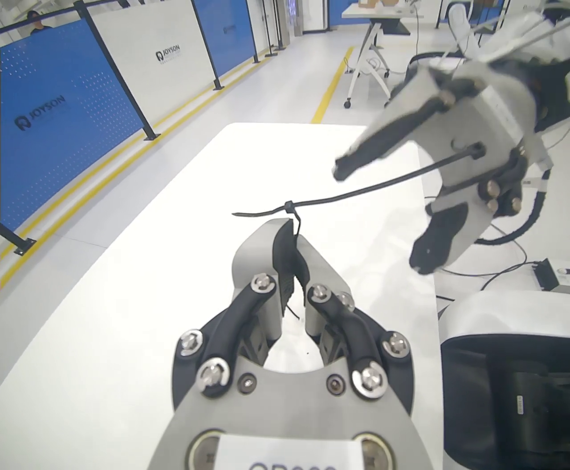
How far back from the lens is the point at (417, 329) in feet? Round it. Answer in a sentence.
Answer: The point at (417, 329) has a depth from the camera of 1 foot.
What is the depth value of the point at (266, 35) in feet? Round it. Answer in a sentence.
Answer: The distance between the lens and the point at (266, 35) is 13 feet.
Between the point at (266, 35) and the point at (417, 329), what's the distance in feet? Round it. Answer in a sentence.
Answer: In the real scene, the point at (266, 35) and the point at (417, 329) are separated by 17 feet, point to point.
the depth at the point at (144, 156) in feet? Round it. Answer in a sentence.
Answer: In this image, the depth of the point at (144, 156) is roughly 7 feet.
